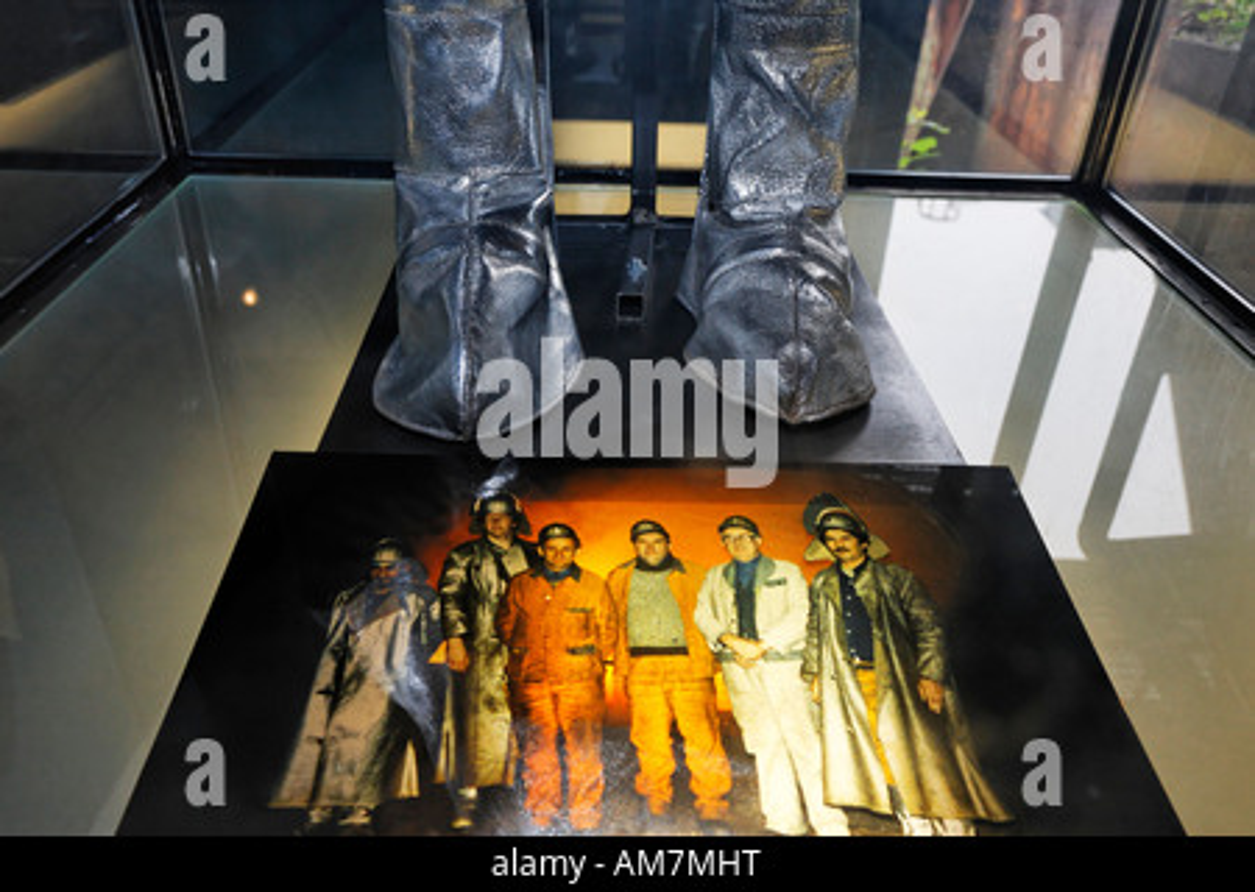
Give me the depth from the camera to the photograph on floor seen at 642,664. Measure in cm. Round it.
roughly 102 cm

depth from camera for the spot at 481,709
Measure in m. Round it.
roughly 0.99 m

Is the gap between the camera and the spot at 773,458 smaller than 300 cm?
yes

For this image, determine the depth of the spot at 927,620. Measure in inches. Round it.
roughly 42 in

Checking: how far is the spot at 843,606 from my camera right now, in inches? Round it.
roughly 42 in

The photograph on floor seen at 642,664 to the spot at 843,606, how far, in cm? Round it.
roughly 15 cm

